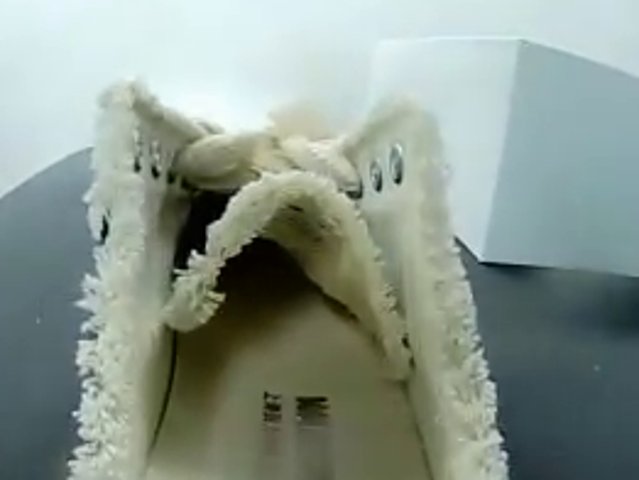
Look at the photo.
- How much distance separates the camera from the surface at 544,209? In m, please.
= 0.304
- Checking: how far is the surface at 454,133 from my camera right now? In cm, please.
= 36.3
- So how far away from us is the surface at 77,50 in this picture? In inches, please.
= 53.0
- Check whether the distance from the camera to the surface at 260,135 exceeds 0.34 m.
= no
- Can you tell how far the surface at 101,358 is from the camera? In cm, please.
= 8.0
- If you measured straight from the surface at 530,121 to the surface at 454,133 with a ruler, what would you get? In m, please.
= 0.085
